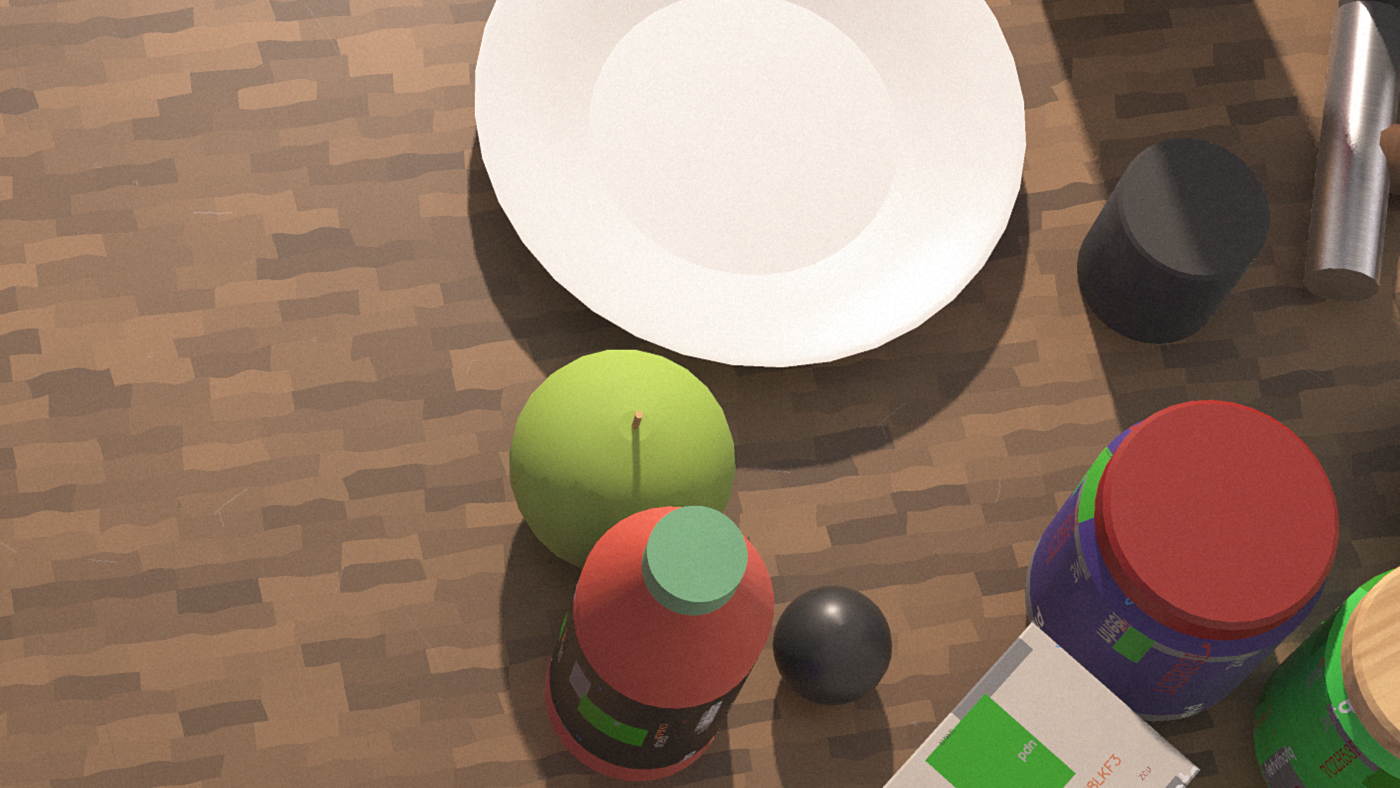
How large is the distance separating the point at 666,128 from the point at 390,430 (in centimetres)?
15.2

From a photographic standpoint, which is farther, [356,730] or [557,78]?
[557,78]

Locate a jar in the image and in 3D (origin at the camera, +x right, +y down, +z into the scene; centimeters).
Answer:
[1185,556], at (15.3, 5.1, 107.1)

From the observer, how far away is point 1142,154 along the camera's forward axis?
116.8 centimetres

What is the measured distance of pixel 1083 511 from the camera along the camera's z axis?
1.092 m

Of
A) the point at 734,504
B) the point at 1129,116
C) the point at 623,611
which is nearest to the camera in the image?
the point at 623,611

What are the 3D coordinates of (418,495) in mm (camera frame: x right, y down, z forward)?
(-95, 34, 1148)

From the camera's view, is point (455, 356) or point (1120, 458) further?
point (455, 356)

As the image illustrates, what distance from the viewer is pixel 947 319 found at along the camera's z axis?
1201 millimetres

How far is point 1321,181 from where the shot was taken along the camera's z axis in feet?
4.011

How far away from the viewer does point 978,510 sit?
1.176 metres

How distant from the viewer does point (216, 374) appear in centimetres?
115.4

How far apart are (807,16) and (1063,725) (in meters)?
0.300

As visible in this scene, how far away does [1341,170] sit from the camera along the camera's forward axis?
121.8 cm

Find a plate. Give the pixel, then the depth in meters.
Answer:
(754, 163), 1.208 meters

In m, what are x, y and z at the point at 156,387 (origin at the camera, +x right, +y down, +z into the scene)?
(-0.184, -0.002, 1.149)

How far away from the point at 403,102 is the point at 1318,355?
33.9 cm

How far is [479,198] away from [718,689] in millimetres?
238

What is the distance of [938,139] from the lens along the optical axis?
1216 millimetres
